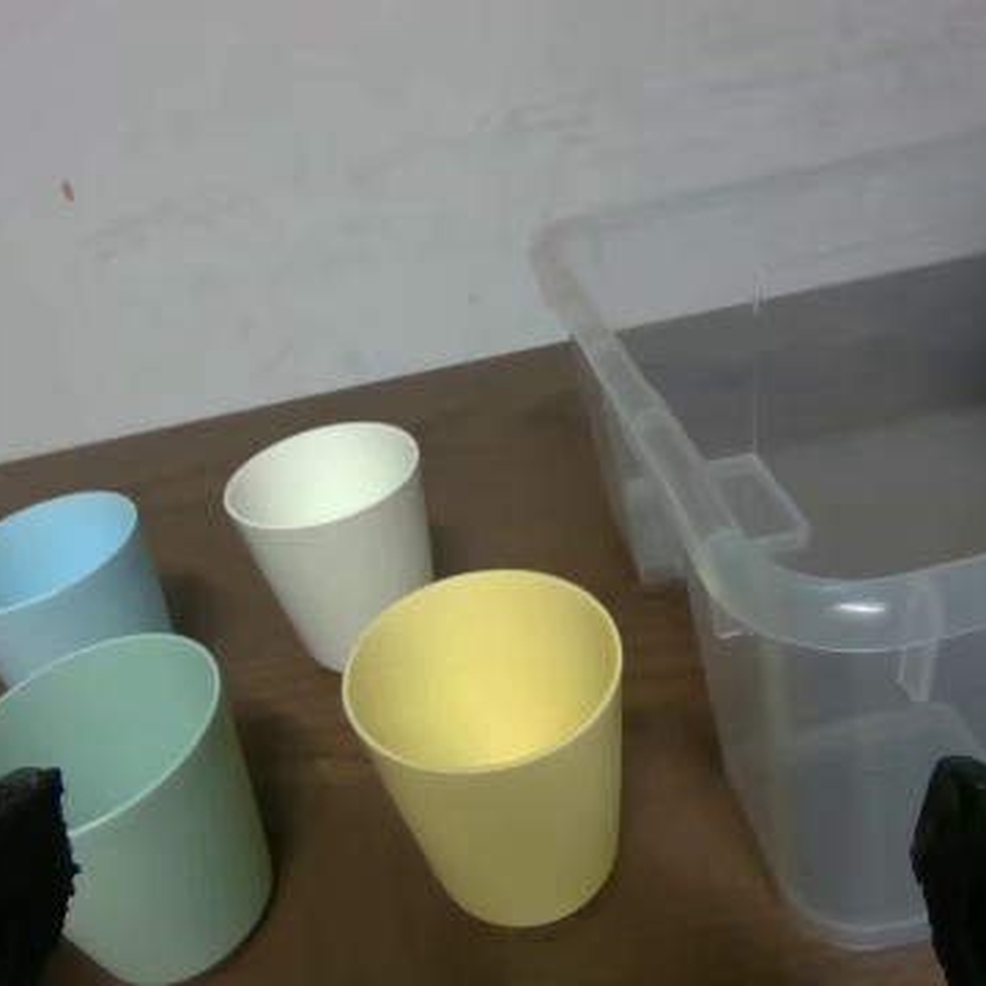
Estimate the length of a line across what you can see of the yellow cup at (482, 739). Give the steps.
Actual size ≈ 9.9 cm
Edges: (482, 573), (482, 918)
Size in pixels = 918 - 573 = 345 px
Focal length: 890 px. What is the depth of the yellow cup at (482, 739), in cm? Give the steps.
Depth = focal length × actual size / size in pixels = 890 × 9.9 / 345 = 25.5 cm
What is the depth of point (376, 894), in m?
0.277
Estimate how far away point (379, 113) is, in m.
0.523
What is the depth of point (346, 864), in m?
0.289
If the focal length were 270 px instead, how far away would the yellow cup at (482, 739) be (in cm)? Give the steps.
Depth = focal length × actual size / size in pixels = 270 × 9.9 / 345 = 7.7 cm
